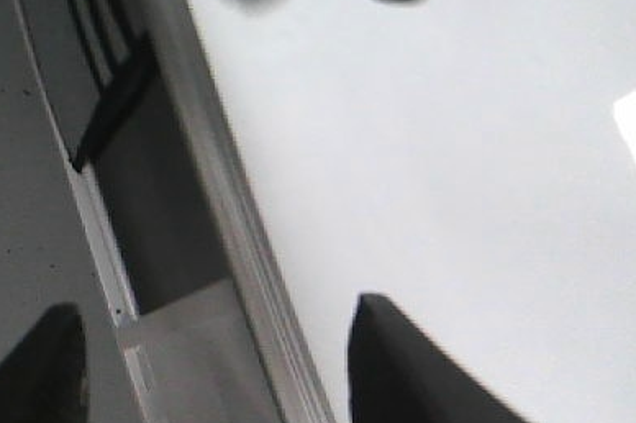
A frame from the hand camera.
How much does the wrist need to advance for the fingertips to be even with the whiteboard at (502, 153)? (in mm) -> 138
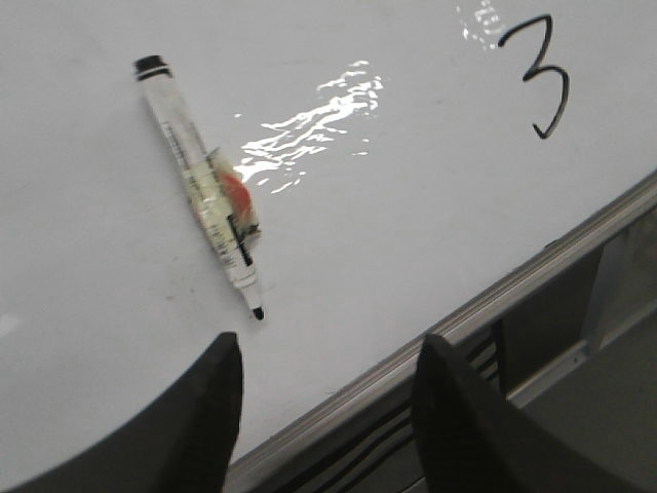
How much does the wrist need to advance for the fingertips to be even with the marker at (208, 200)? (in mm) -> 133
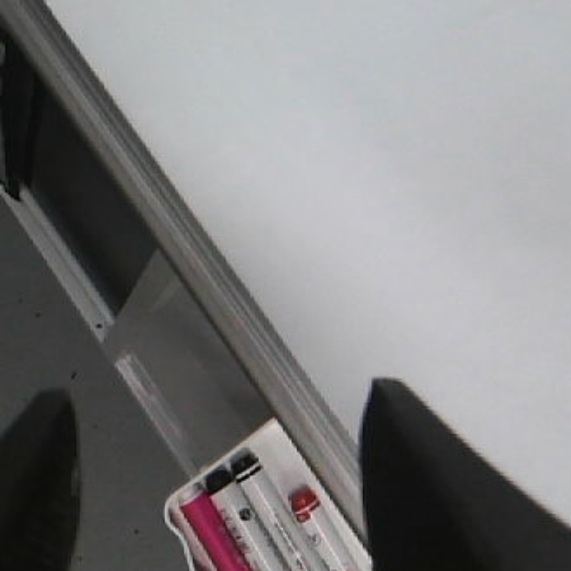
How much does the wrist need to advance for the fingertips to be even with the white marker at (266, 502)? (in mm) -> 265
